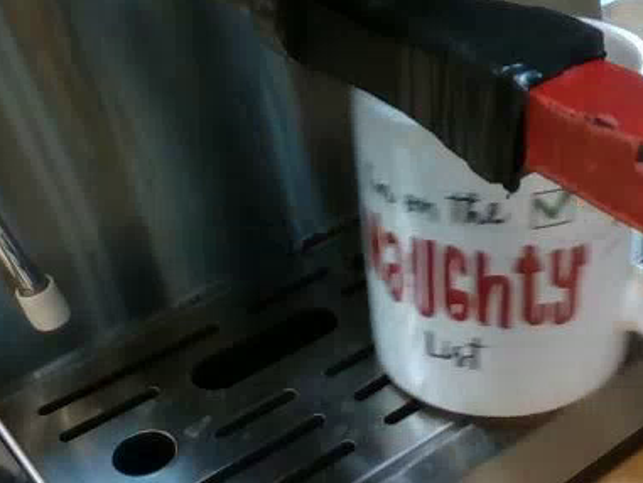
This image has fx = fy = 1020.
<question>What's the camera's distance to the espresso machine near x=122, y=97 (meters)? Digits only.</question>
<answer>0.323</answer>
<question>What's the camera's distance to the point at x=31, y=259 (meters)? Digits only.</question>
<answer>0.323</answer>
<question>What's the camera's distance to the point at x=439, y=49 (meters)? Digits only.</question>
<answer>0.187</answer>
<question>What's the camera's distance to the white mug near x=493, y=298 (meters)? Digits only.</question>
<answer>0.278</answer>
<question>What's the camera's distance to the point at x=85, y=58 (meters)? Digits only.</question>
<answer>0.311</answer>
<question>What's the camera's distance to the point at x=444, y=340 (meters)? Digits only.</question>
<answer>0.293</answer>
